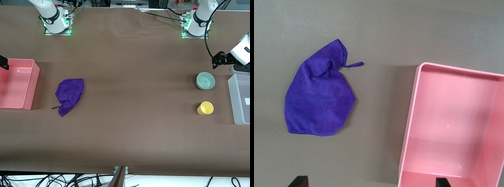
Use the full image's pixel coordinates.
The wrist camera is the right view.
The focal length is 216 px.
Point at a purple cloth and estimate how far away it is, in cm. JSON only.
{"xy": [319, 100], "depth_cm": 55.2}
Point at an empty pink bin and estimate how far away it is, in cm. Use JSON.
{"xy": [408, 130], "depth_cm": 49.0}
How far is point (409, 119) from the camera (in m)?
0.503
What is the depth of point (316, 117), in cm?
57.2
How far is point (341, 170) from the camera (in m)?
0.616
